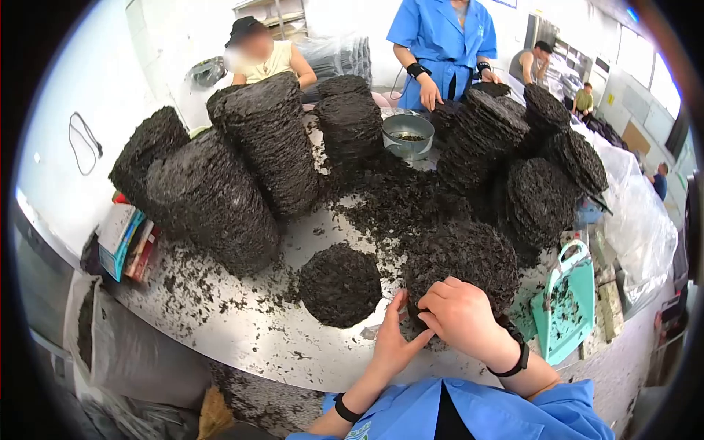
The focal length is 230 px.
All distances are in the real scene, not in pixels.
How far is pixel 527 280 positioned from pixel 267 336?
0.72 m

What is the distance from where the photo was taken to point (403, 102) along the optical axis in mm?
1096

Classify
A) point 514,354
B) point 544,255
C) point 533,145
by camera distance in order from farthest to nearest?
1. point 533,145
2. point 544,255
3. point 514,354

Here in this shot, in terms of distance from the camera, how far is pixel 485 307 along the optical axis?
0.819 ft

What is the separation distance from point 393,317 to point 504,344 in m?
0.18

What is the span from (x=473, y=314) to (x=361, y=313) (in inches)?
12.04

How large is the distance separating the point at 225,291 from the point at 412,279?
522mm

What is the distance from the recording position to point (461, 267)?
0.35 metres

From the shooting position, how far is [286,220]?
66.9 centimetres

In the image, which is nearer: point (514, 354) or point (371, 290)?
point (514, 354)

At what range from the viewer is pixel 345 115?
25.33 inches

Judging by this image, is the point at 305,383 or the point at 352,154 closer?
the point at 305,383

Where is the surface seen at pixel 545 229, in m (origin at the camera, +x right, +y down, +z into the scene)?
(0.424, 0.005, 0.389)

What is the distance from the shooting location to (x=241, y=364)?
0.44 m

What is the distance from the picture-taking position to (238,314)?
51.8 cm

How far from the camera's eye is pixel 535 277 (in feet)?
1.69

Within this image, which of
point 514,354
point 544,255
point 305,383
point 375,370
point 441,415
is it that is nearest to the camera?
point 441,415

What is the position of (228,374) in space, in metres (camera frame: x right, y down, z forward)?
(-0.790, 0.887, 0.978)

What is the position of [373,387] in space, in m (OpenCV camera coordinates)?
(0.022, 0.257, 0.299)

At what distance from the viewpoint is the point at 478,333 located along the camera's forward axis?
23.0 cm

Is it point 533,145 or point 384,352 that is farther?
point 533,145

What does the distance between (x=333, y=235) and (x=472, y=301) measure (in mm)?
454

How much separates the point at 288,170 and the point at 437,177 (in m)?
0.48
